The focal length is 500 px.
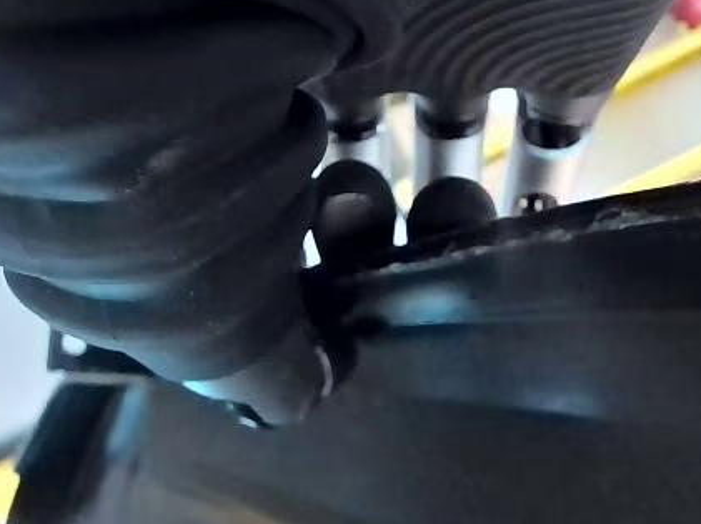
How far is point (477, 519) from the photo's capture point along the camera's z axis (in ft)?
0.366

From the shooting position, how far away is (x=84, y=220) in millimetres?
64

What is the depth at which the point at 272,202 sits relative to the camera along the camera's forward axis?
74 millimetres

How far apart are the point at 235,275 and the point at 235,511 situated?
0.344ft

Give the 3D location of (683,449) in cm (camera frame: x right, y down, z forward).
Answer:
(6.2, 3.5, 9.1)

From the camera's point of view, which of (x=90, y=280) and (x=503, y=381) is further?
(x=503, y=381)

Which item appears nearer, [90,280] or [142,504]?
[90,280]

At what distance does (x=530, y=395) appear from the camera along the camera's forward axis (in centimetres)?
10.3

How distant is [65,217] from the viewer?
6.4cm

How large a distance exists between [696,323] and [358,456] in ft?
0.266

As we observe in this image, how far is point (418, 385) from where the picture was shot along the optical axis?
0.117 m

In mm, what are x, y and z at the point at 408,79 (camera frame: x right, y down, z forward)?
(13, -39, 111)

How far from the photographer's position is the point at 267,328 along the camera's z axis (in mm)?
87

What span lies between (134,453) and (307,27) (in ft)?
0.586

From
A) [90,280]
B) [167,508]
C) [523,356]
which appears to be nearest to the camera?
[90,280]

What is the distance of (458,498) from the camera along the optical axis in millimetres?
113

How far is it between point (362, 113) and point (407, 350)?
0.061 metres

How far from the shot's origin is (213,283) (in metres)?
0.076

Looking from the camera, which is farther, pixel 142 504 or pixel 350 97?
pixel 142 504

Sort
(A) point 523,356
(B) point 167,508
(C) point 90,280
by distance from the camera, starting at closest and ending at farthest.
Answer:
(C) point 90,280, (A) point 523,356, (B) point 167,508

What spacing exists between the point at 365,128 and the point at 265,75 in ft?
0.253

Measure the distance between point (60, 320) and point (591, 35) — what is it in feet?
0.353

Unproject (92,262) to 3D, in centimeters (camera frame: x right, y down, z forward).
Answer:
(-3.3, 0.0, 6.7)
